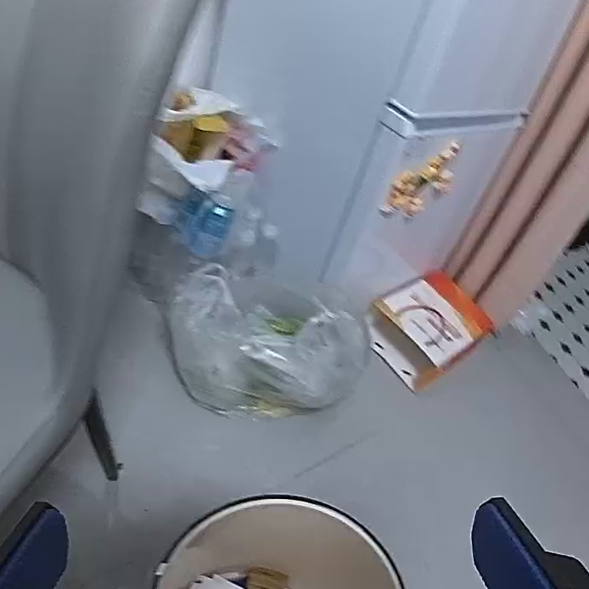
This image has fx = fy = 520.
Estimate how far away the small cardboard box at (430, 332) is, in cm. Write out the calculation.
Physical span: about 21.8 cm
Endpoints: (394, 290), (456, 362)
Apparent span = sqrt((456 - 394)^2 + (362 - 290)^2) = 95 px
Depth = focal length * physical span / apparent span = 520 * 21.8 / 95 = 119.3 cm
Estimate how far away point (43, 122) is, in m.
0.43
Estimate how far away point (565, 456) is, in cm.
115.0
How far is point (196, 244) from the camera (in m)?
0.92
